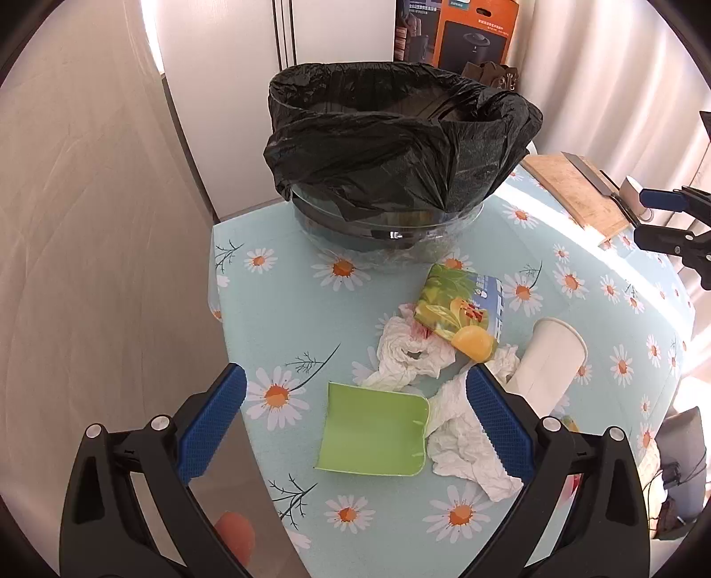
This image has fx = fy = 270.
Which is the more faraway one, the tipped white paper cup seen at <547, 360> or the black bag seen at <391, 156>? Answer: the tipped white paper cup
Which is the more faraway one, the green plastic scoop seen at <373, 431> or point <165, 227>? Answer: point <165, 227>
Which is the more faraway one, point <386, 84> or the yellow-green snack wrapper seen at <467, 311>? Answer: point <386, 84>
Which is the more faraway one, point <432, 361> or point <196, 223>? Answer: point <196, 223>
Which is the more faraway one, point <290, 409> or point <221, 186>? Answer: point <221, 186>
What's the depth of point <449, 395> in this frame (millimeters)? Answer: 209mm
